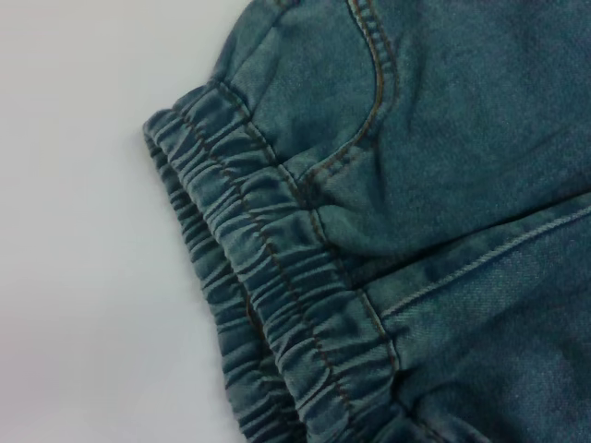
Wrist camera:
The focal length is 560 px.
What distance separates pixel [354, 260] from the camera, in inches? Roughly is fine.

9 inches.

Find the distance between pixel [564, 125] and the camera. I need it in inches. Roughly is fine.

10 inches.

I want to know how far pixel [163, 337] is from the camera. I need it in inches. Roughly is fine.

10 inches.

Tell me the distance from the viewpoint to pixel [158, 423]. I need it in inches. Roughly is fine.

9 inches.

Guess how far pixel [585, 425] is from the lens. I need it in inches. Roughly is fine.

9 inches.

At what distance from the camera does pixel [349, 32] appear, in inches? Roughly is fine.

11 inches.

